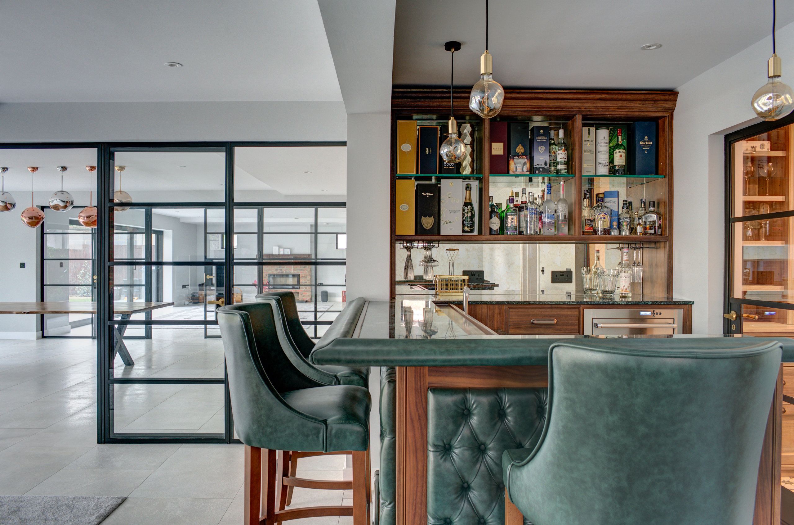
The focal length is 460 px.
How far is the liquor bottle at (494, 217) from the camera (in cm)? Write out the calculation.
Opposite edges: (491, 195), (491, 234)
Physical size ≈ 28.5 cm
Size in the image = 234 − 195 = 39 px
Distance = focal length × physical size / size in the image = 460 × 28.5 / 39 = 336.2 cm
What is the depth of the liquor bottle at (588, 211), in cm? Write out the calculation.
Opposite edges: (588, 189), (587, 234)
Physical size ≈ 35.4 cm
Size in the image = √((588 − 587)² + (234 − 189)²) = 45 px
Distance = focal length × physical size / size in the image = 460 × 35.4 / 45 = 361.9 cm
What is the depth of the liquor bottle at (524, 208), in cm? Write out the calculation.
Opposite edges: (522, 188), (524, 234)
Physical size ≈ 34.8 cm
Size in the image = √((524 − 522)² + (234 − 188)²) = 46 px
Distance = focal length × physical size / size in the image = 460 × 34.8 / 46 = 348.0 cm
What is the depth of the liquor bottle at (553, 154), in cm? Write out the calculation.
Opposite edges: (553, 130), (552, 174)
Physical size ≈ 33.2 cm
Size in the image = √((553 − 552)² + (174 − 130)²) = 44 px
Distance = focal length × physical size / size in the image = 460 × 33.2 / 44 = 347.1 cm
